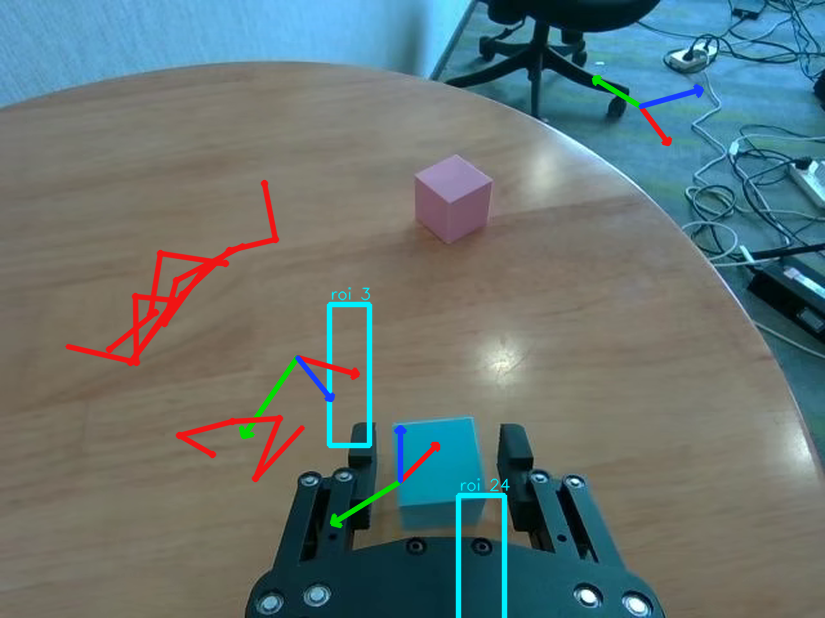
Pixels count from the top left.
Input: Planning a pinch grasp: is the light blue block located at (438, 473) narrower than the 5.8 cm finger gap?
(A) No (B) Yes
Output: B
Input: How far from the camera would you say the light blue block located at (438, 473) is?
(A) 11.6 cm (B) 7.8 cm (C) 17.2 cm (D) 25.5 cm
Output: C
